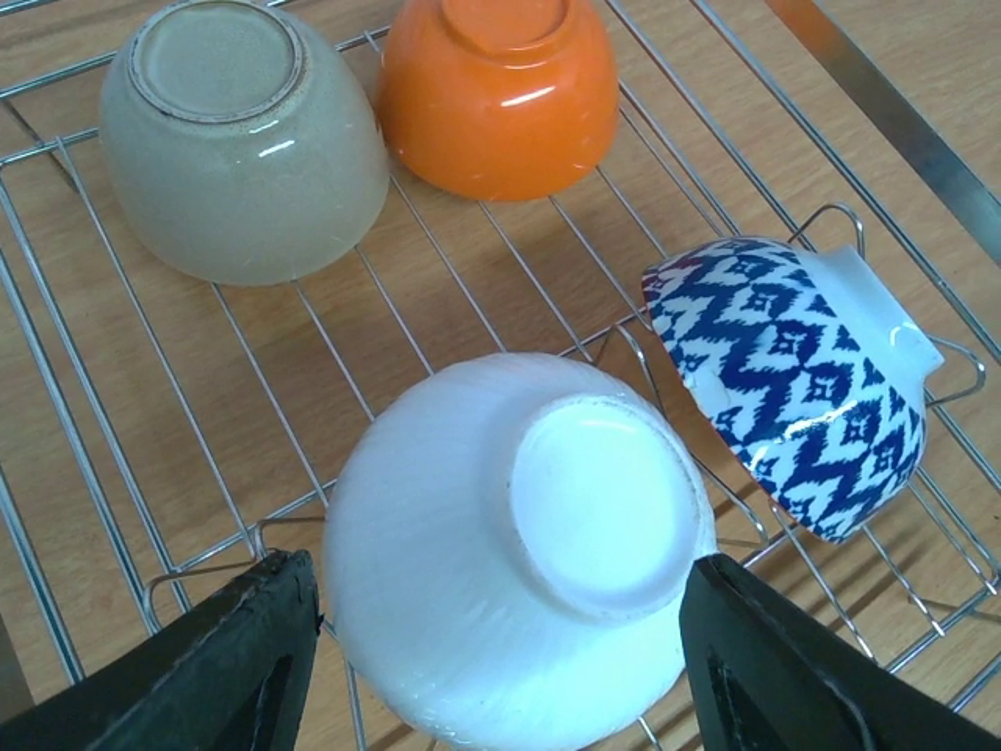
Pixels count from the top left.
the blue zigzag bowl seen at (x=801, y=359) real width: 6.7 centimetres
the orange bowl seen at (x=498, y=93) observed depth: 24.6 centimetres
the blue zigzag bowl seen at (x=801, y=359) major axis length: 9.6 centimetres
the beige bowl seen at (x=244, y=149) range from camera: 21.0 centimetres
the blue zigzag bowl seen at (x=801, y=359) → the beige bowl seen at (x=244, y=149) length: 19.2 centimetres
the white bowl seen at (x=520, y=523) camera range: 13.9 centimetres
